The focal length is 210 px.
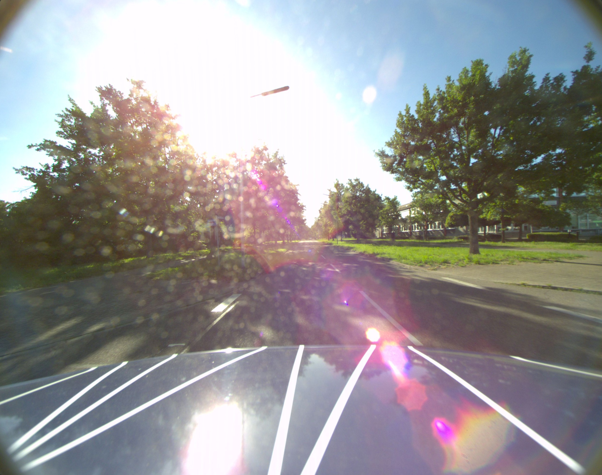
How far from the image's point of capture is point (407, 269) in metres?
10.2

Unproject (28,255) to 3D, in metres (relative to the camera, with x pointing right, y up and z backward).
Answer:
(-16.22, -0.89, -12.53)

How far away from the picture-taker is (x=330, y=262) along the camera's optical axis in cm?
1354

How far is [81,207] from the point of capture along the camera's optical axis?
39.3 ft

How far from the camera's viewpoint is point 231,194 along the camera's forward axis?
19.5m

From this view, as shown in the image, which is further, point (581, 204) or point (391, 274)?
point (581, 204)

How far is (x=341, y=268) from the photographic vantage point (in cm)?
1089

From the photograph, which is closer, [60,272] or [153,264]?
[60,272]

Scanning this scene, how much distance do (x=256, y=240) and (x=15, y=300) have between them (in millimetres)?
46776

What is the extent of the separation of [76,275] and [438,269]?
16723 mm

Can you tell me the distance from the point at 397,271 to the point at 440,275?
177 centimetres

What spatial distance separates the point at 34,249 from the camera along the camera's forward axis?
11910mm

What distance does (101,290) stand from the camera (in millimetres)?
7444

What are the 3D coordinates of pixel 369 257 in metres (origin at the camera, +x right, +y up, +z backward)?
(5.17, -1.34, -16.32)

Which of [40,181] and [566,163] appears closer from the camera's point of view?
[566,163]

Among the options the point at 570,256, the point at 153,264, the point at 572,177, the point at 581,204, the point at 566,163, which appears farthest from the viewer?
the point at 581,204

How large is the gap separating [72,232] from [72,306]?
1247 cm

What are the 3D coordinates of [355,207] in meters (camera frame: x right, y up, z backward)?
(8.38, 5.05, -33.25)

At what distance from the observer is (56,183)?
12.5 m

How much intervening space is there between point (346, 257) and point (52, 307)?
1467cm

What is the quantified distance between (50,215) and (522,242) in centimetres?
3832

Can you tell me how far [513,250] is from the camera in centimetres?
1511

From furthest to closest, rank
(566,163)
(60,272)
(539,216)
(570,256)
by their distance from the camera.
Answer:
(539,216), (60,272), (570,256), (566,163)
